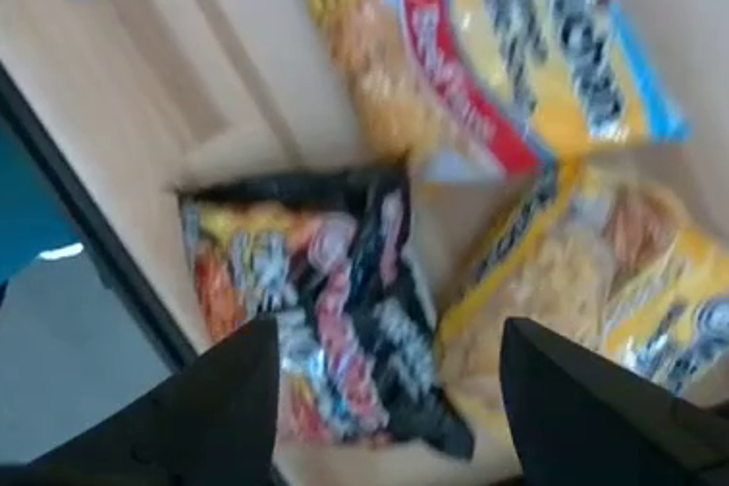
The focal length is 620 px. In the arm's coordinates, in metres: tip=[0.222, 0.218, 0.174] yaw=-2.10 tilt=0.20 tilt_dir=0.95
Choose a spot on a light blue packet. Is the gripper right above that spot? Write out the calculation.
Light blue packet: at (512, 12)
Spot straight below the gripper: (448, 166)
Error right in the picture ≈ 0.019 m
Error up in the picture ≈ 0.055 m
Picture right, in the arm's axes = (cos(yaw), sin(yaw)) = (cos(-2.10), sin(-2.10)) = (-0.505, -0.863)
Picture up, in the arm's axes = (-sin(yaw), cos(yaw)) = (0.863, -0.505)
Move = error right × picture right + error up × picture up = 0.019 × (-0.505, -0.863) + 0.055 × (0.863, -0.505) = (0.038, -0.044) m
Goal = tip + move = (0.222, 0.218) + (0.038, -0.044) = (0.260, 0.174) m
Length of the move = √(0.038² + (-0.044)²) = 0.058 m
Lined up (within 0.02 m)? 0.058 ≥ 0.02, so no
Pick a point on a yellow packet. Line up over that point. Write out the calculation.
Yellow packet: at (637, 296)
Spot straight below the gripper: (448, 166)
Error right in the picture ≈ 0.076 m
Error up in the picture ≈ -0.049 m
Picture right, in the arm's axes = (cos(yaw), sin(yaw)) = (cos(-2.10), sin(-2.10)) = (-0.505, -0.863)
Picture up, in the arm's axes = (-sin(yaw), cos(yaw)) = (0.863, -0.505)
Move = error right × picture right + error up × picture up = 0.076 × (-0.505, -0.863) + (-0.049) × (0.863, -0.505) = (-0.081, -0.041) m
Goal = tip + move = (0.222, 0.218) + (-0.081, -0.041) = (0.141, 0.177) m
Length of the move = √((-0.081)² + (-0.041)²) = 0.091 m
Lined up before moving (within 0.02 m)? 0.091 ≥ 0.02, so no
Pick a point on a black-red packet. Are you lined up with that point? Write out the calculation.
Black-red packet: at (324, 317)
Spot straight below the gripper: (448, 166)
Error right in the picture ≈ -0.045 m
Error up in the picture ≈ -0.061 m
Picture right, in the arm's axes = (cos(yaw), sin(yaw)) = (cos(-2.10), sin(-2.10)) = (-0.505, -0.863)
Picture up, in the arm's axes = (-sin(yaw), cos(yaw)) = (0.863, -0.505)
Move = error right × picture right + error up × picture up = -0.045 × (-0.505, -0.863) + (-0.061) × (0.863, -0.505) = (-0.030, 0.070) m
Goal = tip + move = (0.222, 0.218) + (-0.030, 0.070) = (0.192, 0.288) m
Length of the move = √((-0.030)² + 0.070²) = 0.076 m
Lined up (within 0.02 m)? 0.076 ≥ 0.02, so no
